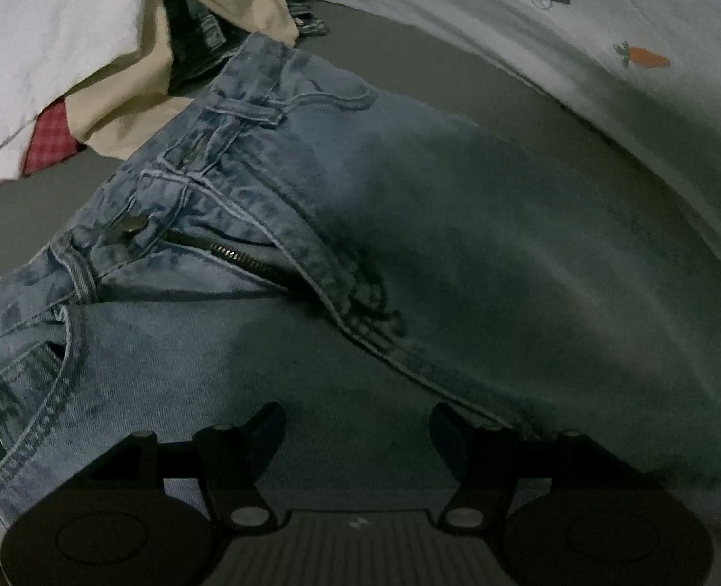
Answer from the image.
the surface at [522, 340]/the surface at [373, 133] farther from lens = The surface at [373, 133]
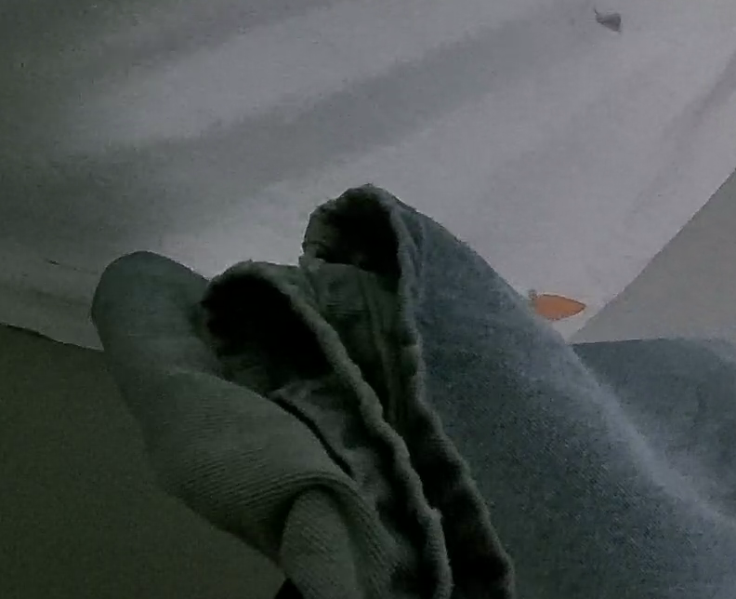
the surface at [114, 171]/the surface at [674, 141] farther from lens = The surface at [674, 141]
